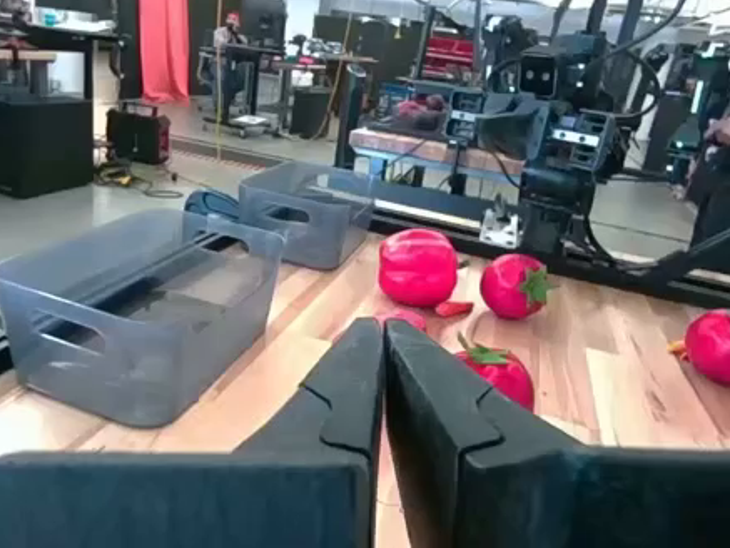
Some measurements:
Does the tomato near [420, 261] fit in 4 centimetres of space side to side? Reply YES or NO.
NO
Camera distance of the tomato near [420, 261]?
I'd estimate 54.3 centimetres.
